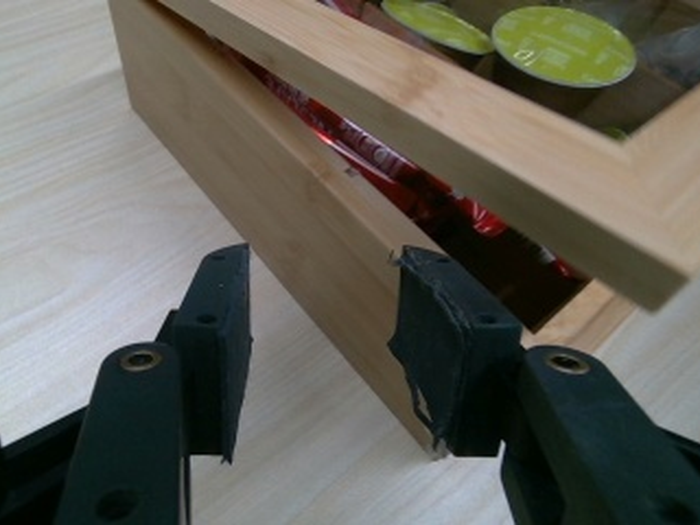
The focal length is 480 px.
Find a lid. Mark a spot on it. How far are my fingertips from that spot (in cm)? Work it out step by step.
Where the fingertips would meet: pixel (327, 294), depth ≈ 11.4 cm
Lid: pixel (552, 40), depth ≈ 18.2 cm
Ahead = object depth − fingertip depth = 18.2 − 11.4 = 6.8 cm
Right of the fingertips ≈ 9.3 cm
Down from the fingertips ≈ -9.4 cm
Distance = √(ahead² + right² + down²) = √(6.8² + 9.3² + (-9.4)²) = 14.9 cm
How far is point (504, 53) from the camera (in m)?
0.180
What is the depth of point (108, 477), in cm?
5.1
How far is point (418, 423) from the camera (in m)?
0.168
